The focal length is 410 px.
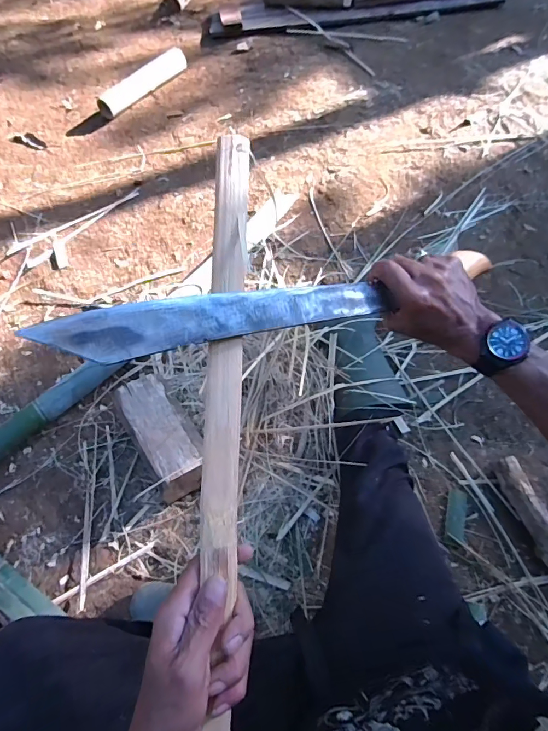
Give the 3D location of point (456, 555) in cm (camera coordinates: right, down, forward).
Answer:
(36.1, 37.5, 81.5)

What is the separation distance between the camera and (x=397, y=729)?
1.056 feet

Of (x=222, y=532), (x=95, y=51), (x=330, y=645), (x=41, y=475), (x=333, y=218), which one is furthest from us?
(x=95, y=51)

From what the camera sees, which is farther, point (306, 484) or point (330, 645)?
point (306, 484)

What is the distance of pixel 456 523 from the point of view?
840 millimetres

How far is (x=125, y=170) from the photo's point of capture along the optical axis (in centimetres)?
166.3

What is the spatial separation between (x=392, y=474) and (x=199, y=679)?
513mm

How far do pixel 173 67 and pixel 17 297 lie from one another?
1.425 m

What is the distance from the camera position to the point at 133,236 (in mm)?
1463

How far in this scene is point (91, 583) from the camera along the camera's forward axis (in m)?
0.838

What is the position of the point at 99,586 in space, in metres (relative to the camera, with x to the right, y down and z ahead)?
(-0.355, 0.449, 0.838)

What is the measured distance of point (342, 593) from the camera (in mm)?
578

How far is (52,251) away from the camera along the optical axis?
143.2 centimetres

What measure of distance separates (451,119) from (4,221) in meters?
1.782

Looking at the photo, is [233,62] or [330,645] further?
[233,62]

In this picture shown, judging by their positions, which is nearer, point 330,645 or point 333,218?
point 330,645

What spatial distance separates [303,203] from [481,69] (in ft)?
4.062

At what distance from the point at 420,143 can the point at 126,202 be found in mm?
1161

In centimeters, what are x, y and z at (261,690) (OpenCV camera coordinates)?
(-1.4, 34.6, 43.8)

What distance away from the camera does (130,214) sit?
1522 millimetres

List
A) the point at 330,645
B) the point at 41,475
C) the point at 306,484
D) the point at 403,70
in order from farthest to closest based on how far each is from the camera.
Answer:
the point at 403,70 > the point at 41,475 > the point at 306,484 > the point at 330,645

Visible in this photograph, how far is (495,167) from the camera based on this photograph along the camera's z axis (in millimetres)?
1471

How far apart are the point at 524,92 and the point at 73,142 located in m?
1.938
